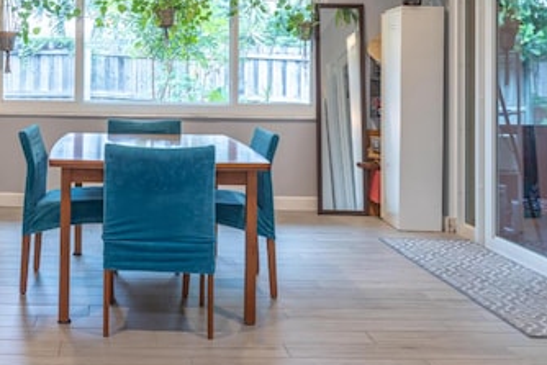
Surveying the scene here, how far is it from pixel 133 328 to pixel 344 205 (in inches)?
162

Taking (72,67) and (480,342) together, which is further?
(72,67)

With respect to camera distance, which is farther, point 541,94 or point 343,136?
point 343,136

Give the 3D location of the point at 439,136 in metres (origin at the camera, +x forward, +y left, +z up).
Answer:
(6.98, -1.22, 0.34)

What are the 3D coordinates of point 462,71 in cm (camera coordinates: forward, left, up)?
(673, -134, 79)

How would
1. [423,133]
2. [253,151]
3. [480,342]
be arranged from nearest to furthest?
[480,342]
[253,151]
[423,133]

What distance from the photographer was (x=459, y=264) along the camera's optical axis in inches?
219

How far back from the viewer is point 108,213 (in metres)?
3.75

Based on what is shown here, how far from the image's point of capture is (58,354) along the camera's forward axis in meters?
3.52

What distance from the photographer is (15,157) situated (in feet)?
26.0

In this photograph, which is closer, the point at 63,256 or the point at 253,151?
the point at 63,256

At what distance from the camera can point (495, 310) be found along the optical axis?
4362mm

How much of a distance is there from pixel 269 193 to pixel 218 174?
1.59ft

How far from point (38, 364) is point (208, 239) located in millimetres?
810

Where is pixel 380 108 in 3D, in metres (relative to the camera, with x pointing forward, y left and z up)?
(7.62, -0.86, 0.59)

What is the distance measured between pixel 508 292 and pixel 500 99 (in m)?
1.71

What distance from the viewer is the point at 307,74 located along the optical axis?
810 centimetres

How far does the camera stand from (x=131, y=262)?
3.76 metres

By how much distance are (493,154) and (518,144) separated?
0.36 metres

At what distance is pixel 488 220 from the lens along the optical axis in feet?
20.5

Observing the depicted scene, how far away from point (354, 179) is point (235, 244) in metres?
1.95

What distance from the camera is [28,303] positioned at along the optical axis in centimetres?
435

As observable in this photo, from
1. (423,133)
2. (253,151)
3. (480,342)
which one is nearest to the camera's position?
(480,342)
